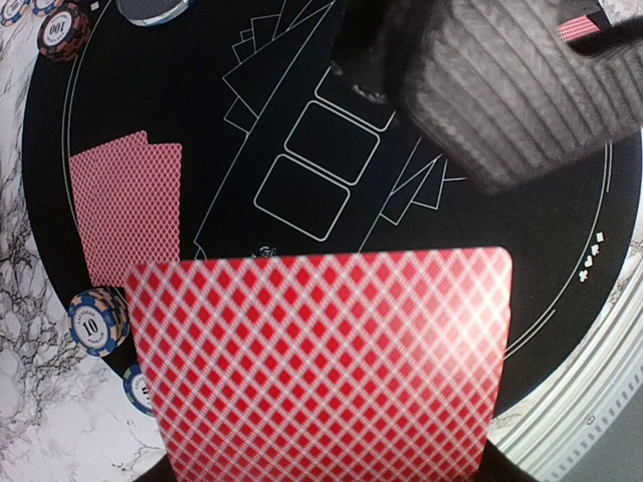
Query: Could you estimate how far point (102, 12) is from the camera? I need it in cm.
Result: I'd say 16.1 cm.
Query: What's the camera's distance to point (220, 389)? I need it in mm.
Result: I'd say 51 mm.
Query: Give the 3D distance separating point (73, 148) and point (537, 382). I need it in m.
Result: About 0.370 m apart.
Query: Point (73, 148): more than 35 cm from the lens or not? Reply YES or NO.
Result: NO
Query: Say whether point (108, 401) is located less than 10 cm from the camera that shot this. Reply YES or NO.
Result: NO
